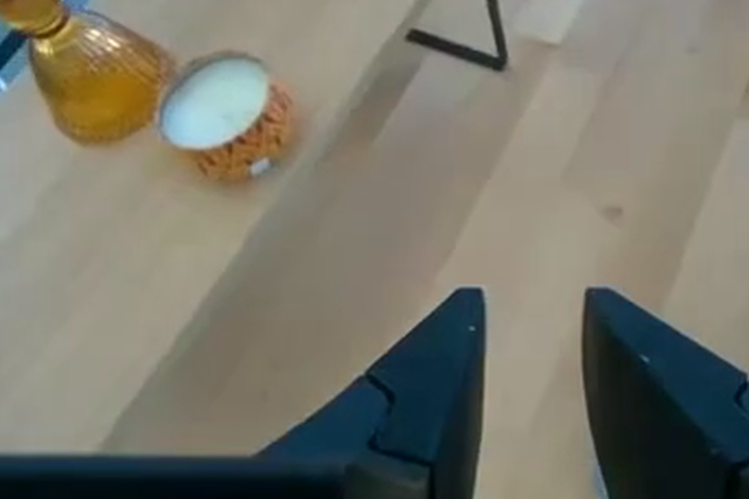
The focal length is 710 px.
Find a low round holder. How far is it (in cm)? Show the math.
Location: (226, 119)
Endpoints: (181, 70), (274, 162)
Span in pixels = √((274 - 181)² + (162 - 70)²) = 131 px
Real span ≈ 6.6 cm
Depth = focal length × real span / span in pixels = 710 × 6.6 / 131 = 35.8 cm
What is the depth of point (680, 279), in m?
0.445
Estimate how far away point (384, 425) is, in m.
0.063
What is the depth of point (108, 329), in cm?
32.2
